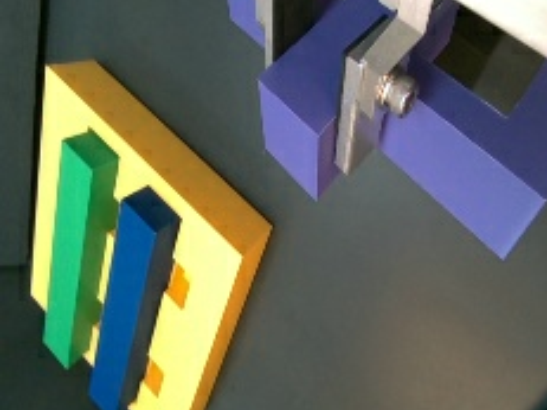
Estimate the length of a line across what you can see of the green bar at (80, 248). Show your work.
Physical span ≈ 4.6 cm
Opposite edges: (52, 246), (102, 251)
Apparent span = √((102 − 52)² + (251 − 246)²) = 50 px
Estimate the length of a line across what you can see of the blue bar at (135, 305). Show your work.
Physical span ≈ 4.5 cm
Opposite edges: (107, 300), (158, 309)
Apparent span = √((158 − 107)² + (309 − 300)²) = 52 px
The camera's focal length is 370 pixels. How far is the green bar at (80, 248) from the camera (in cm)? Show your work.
Distance from the camera = focal length × physical span / apparent span = 370 × 4.6 / 50 = 34.0 cm
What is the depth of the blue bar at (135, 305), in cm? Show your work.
Distance from the camera = focal length × physical span / apparent span = 370 × 4.5 / 52 = 32.0 cm
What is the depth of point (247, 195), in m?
0.342
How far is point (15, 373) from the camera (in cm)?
45.9
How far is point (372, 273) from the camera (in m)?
0.307
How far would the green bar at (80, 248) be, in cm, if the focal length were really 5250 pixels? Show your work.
Distance from the camera = focal length × physical span / apparent span = 5250 × 4.6 / 50 = 483.0 cm
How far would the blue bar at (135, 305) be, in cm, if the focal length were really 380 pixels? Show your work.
Distance from the camera = focal length × physical span / apparent span = 380 × 4.5 / 52 = 32.9 cm
